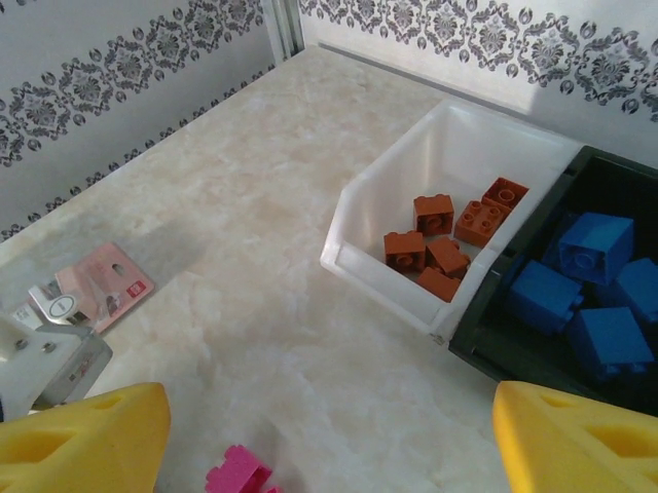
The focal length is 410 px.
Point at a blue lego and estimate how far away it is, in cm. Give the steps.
Location: (542, 298)
Endpoints: (528, 325), (558, 273)
Apparent size = √((558 − 528)² + (325 − 273)²) = 60 px
True size ≈ 4.3 cm
Distance = focal length × true size ÷ apparent size = 410 × 4.3 ÷ 60 = 29.4 cm
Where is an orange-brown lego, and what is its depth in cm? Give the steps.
Location: (433, 211)
Endpoints: (414, 216), (453, 214)
Apparent size = √((453 − 414)² + (216 − 214)²) = 39 px
True size ≈ 3.4 cm
Distance = focal length × true size ÷ apparent size = 410 × 3.4 ÷ 39 = 35.7 cm
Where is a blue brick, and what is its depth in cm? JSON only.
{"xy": [607, 339], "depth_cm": 25.9}
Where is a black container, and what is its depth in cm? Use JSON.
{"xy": [601, 182], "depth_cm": 30.0}
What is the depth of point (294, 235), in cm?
39.5
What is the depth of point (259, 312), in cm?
34.8
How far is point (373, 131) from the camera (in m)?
0.473
